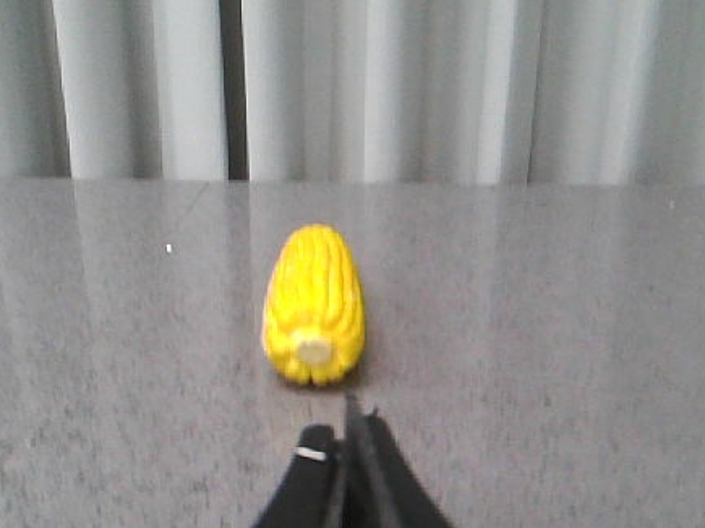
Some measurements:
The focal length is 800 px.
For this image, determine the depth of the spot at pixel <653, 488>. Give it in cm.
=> Roughly 31.9 cm from the viewpoint.
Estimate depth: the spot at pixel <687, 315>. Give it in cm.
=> The camera is 48.1 cm from the spot at pixel <687, 315>.
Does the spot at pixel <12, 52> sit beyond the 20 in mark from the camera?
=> Yep.
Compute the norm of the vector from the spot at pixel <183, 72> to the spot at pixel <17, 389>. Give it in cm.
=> Looks like 43.4 cm.
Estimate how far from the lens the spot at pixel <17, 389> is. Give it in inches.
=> Somewhere near 15.1 in.
